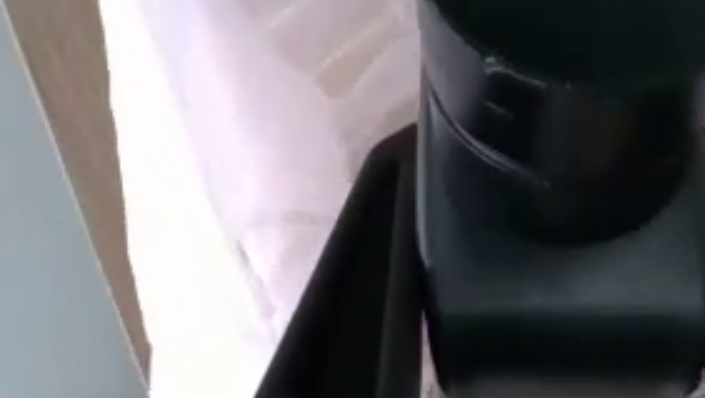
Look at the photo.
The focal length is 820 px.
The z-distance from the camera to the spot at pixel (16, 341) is 1.246 meters.
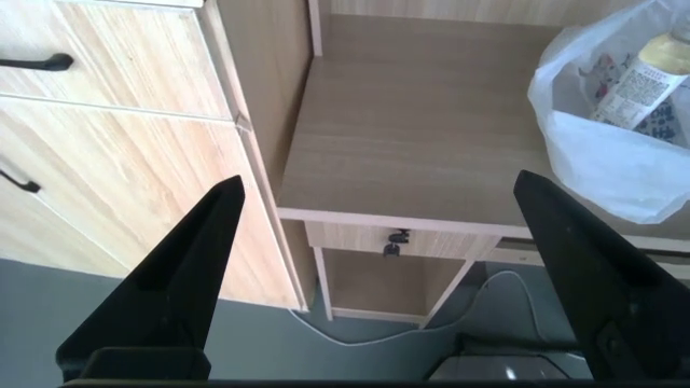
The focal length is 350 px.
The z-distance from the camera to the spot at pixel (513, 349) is 1.051 meters.
